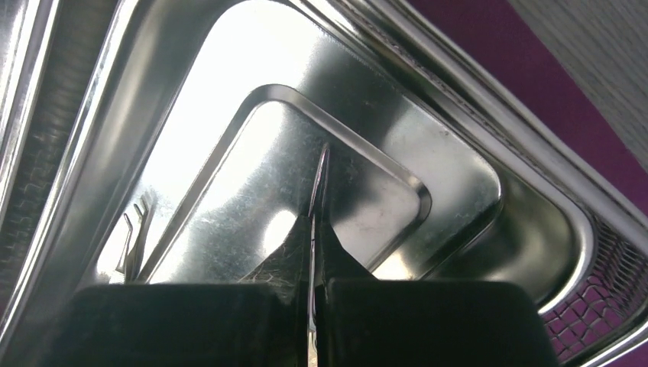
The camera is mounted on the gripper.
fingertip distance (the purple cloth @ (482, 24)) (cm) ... 10.4
